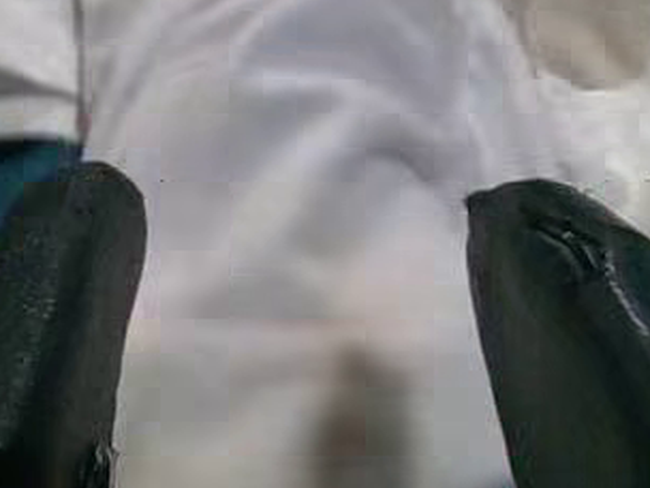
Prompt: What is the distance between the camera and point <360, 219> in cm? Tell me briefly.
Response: Roughly 16.6 cm.

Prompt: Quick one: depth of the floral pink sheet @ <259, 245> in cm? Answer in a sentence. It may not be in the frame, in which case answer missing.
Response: missing

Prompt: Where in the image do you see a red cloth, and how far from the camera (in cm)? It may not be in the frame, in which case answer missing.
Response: missing

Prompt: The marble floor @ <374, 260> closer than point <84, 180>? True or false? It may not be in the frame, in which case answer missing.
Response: missing

